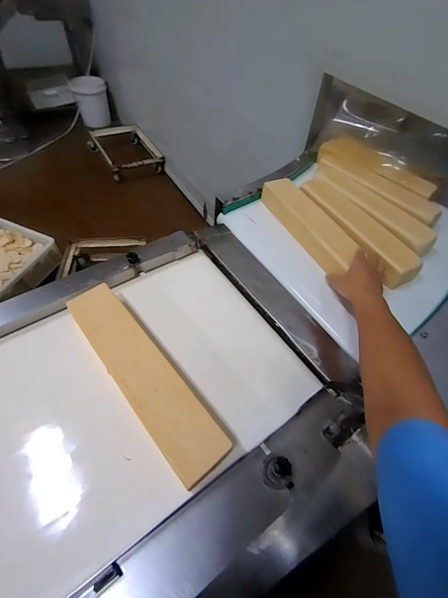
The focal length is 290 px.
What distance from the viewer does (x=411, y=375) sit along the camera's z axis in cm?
33.5

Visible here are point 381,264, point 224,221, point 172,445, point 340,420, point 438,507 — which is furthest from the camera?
point 224,221

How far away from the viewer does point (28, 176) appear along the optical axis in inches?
89.58

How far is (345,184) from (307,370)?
1.807 ft

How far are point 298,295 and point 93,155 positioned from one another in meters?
2.400

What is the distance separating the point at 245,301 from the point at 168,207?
1.829m

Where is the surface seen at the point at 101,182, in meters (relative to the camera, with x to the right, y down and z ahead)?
(-0.968, -0.922, 2.316)

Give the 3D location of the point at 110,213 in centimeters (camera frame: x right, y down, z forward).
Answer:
(-86.8, -65.4, 224.9)

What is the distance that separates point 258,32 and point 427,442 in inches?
101.72

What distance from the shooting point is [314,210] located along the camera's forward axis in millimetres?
707

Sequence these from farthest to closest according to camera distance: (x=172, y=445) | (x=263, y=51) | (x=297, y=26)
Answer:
(x=263, y=51)
(x=297, y=26)
(x=172, y=445)

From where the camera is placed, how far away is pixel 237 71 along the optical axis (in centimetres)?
228.3

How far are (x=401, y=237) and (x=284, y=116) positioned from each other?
168.3 cm

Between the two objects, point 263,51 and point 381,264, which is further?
point 263,51

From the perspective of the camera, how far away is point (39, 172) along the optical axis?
89.94 inches

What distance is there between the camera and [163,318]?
0.586m

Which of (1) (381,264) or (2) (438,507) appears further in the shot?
(1) (381,264)

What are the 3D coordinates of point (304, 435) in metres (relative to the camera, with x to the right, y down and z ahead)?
(0.123, 0.208, 0.450)

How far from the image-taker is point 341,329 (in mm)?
571

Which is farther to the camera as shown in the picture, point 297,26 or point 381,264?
point 297,26

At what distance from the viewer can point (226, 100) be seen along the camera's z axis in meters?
2.254

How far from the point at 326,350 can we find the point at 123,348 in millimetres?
364

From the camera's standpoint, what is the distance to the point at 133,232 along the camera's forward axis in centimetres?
220.6
